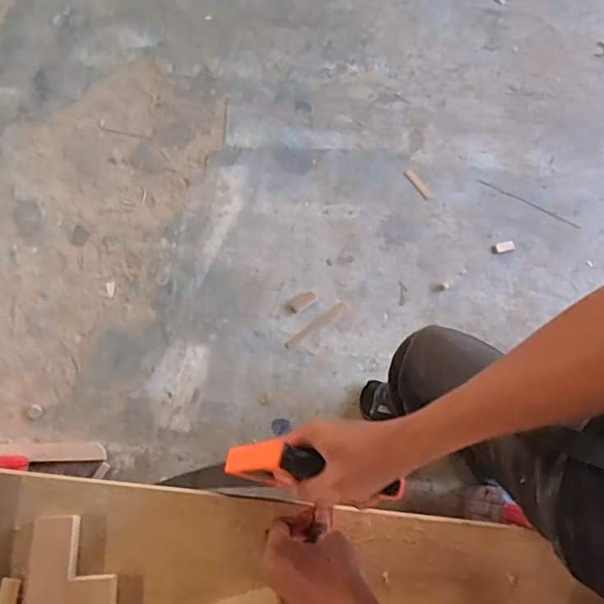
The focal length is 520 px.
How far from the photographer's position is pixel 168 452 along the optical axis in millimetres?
1319

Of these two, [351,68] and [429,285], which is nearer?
[429,285]

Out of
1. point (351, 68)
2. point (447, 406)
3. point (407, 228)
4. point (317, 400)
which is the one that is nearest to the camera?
point (447, 406)

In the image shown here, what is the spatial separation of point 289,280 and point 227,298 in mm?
175

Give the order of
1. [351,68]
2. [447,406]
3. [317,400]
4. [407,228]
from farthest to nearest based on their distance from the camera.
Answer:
[351,68], [407,228], [317,400], [447,406]

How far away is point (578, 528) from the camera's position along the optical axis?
1.447ft

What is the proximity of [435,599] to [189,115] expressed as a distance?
1439 mm

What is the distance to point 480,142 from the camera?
154.2 centimetres

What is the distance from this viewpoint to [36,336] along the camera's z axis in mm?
1378

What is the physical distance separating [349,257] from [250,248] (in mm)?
276

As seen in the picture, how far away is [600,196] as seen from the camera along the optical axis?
1480mm

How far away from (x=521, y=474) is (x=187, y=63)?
1.532m

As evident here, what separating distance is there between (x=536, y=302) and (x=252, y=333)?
0.759 m

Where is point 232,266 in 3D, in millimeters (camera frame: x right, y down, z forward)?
(-192, -99, 1439)

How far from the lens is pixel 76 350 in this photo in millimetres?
1378

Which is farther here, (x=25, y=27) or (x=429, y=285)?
(x=25, y=27)

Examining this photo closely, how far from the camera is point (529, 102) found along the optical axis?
5.166 ft

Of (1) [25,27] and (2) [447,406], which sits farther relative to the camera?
(1) [25,27]

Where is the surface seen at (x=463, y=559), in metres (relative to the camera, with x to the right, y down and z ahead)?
(0.162, 0.258, 0.522)

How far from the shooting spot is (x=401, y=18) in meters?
1.678

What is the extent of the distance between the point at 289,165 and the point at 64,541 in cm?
121.6

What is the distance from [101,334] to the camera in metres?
1.384

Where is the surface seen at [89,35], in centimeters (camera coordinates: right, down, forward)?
(-66.6, -83.4, 163.5)
